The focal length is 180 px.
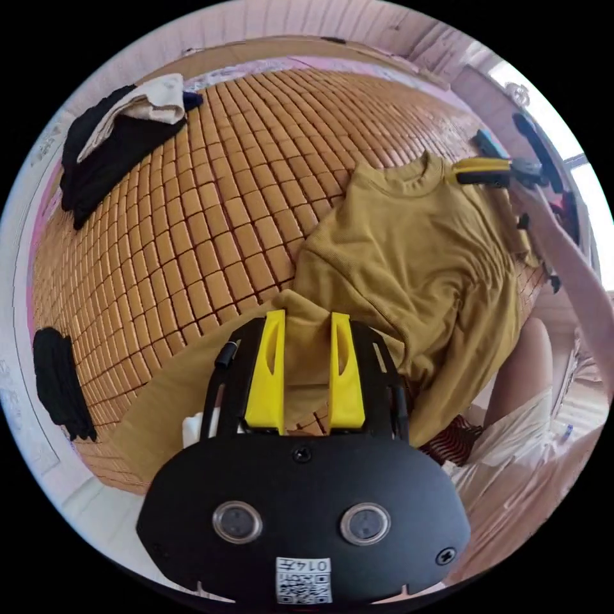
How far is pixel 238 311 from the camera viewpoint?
0.177 m

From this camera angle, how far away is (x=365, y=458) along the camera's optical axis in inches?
1.72

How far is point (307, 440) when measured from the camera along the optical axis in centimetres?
5.0

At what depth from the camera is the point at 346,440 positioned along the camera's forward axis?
4.9cm

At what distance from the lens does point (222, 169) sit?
172mm

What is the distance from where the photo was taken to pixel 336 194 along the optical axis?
0.630 feet

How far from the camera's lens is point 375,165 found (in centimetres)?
20.6

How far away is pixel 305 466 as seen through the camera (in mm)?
42

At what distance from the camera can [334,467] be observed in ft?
0.137

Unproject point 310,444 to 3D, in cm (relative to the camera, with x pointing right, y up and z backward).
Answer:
(0.0, -4.1, -4.9)
